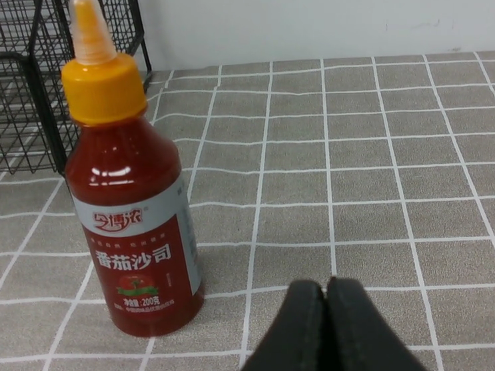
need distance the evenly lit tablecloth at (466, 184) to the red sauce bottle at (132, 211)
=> Approximately 9.5 inches
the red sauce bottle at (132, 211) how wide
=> Approximately 2.0 inches
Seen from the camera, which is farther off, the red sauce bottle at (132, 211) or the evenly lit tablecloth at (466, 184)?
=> The evenly lit tablecloth
